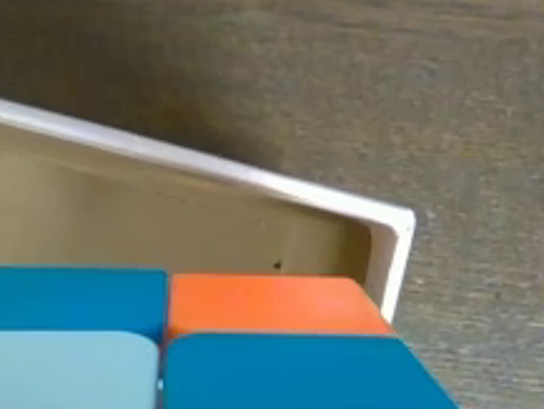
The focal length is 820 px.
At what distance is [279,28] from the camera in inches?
8.83

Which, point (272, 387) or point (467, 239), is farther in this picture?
point (467, 239)

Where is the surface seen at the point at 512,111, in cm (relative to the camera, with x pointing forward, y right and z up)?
(23.1, 6.2, 2.4)

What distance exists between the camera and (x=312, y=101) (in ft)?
0.737

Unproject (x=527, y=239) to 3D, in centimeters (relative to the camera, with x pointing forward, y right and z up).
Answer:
(23.0, 6.6, -1.0)

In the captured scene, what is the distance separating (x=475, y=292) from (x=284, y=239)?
0.052 metres

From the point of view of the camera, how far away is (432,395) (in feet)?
0.247

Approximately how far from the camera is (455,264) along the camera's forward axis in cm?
22.8

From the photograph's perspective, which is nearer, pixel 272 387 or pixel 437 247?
pixel 272 387

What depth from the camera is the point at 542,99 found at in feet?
0.761

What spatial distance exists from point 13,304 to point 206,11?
0.147 m

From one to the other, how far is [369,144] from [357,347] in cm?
14.6

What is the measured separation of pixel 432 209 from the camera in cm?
22.7

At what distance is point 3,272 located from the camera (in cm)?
10.0

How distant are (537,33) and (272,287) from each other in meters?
0.159

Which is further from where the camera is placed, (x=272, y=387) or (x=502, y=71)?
(x=502, y=71)

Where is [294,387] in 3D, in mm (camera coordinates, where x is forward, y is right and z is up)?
(74, 2, -17)

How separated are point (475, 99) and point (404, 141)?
0.85 inches

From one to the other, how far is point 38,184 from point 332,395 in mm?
159

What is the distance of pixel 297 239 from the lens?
8.76 inches

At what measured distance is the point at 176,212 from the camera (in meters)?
0.219
